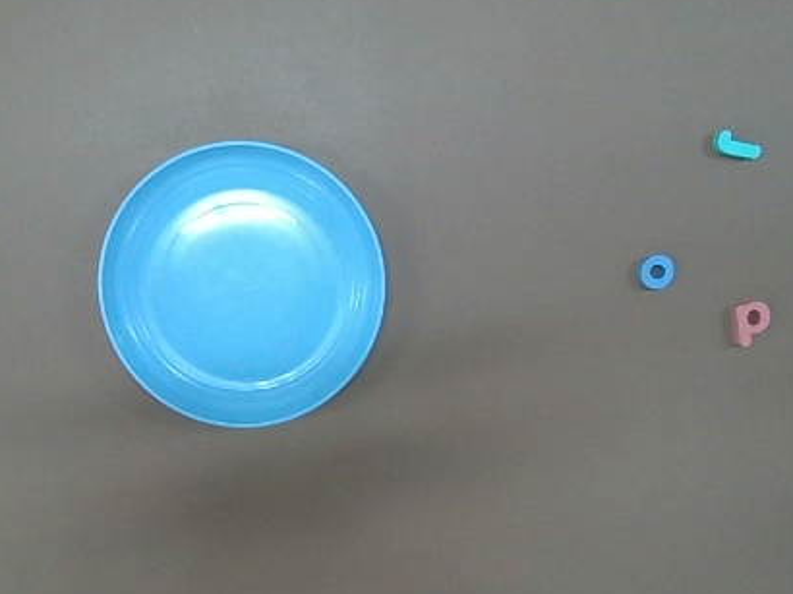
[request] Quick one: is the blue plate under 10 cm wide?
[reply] No.
